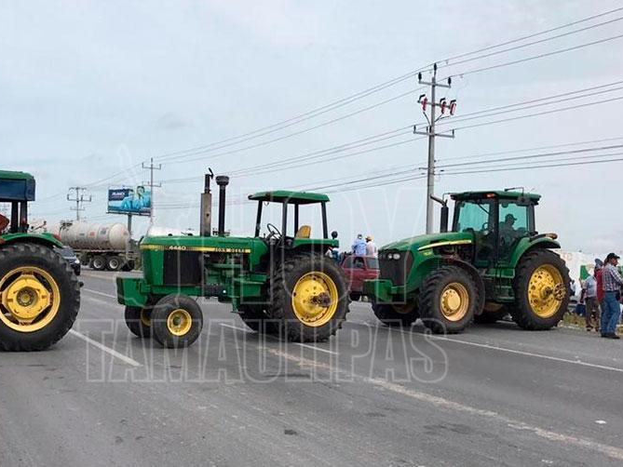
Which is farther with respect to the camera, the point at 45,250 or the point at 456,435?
the point at 45,250

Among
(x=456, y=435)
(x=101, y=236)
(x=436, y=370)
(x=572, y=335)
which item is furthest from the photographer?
(x=101, y=236)

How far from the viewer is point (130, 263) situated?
132 ft

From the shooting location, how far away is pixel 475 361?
9609 mm

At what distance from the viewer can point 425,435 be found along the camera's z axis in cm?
581

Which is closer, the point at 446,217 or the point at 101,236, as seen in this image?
the point at 446,217

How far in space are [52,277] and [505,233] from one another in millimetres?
8392

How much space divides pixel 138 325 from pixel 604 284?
8548 mm

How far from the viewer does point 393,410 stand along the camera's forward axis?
21.7 feet

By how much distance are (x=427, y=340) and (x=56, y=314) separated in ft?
19.0

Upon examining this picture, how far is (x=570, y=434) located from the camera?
599 centimetres

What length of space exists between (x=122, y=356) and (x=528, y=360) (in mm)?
5363

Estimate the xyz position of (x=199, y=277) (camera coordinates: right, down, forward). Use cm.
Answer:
(-167, 66, 1075)

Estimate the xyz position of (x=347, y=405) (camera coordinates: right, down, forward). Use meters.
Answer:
(0.34, 1.60, 6.77)

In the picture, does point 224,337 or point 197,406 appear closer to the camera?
point 197,406

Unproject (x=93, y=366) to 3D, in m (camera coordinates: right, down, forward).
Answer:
(-2.54, 1.55, 8.35)

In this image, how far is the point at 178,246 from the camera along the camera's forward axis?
1055 centimetres

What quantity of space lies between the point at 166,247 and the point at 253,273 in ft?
4.72

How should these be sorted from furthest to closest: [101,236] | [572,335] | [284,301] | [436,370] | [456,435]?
[101,236] > [572,335] > [284,301] > [436,370] > [456,435]

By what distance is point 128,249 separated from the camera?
4003 cm

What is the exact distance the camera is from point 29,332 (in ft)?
29.8

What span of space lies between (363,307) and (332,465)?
557 inches

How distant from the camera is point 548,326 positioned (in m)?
13.8
